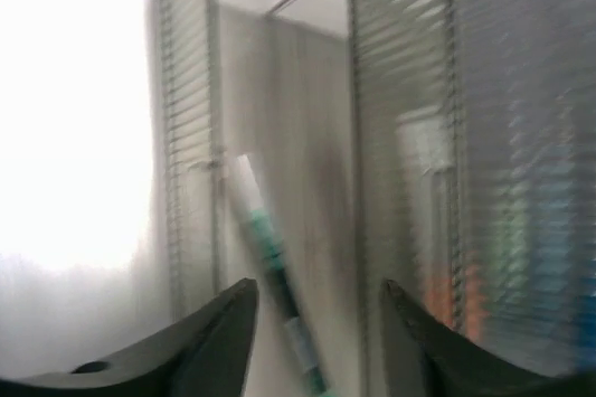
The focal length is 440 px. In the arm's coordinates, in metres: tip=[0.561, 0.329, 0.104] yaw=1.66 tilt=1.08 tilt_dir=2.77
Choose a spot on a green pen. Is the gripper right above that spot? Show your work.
Green pen: pixel (282, 287)
Going straight down, the gripper lands at: (217, 278)
Offset right in the image ≈ 0.036 m
Offset up in the image ≈ -0.006 m
Image right, in the arm's axes = (cos(yaw), sin(yaw)) = (cos(1.66), sin(1.66)) = (-0.089, 0.996)
Image up, in the arm's axes = (-sin(yaw), cos(yaw)) = (-0.996, -0.089)
Move = offset right * image right + offset up * image up = 0.036 * (-0.089, 0.996) + (-0.006) * (-0.996, -0.089) = (0.003, 0.036) m
Target = tip + move = (0.561, 0.329) + (0.003, 0.036) = (0.564, 0.365) m
Distance to move = sqrt(0.003^2 + 0.036^2) = 0.036 m
Lined up (within 0.02 m)? 0.036 >= 0.02, so no
